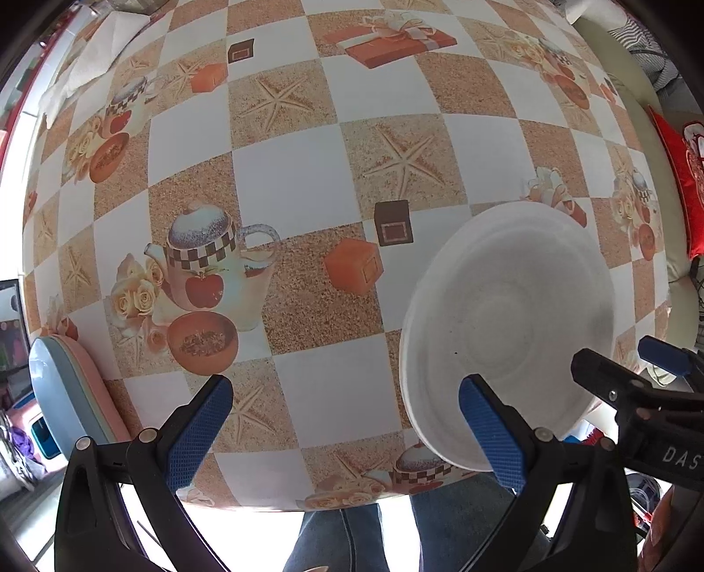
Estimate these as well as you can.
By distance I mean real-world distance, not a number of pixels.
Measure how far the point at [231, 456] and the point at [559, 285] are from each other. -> approx 23.7 cm
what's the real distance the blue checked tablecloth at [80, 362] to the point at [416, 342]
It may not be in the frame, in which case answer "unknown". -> unknown
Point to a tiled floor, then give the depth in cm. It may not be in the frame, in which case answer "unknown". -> unknown
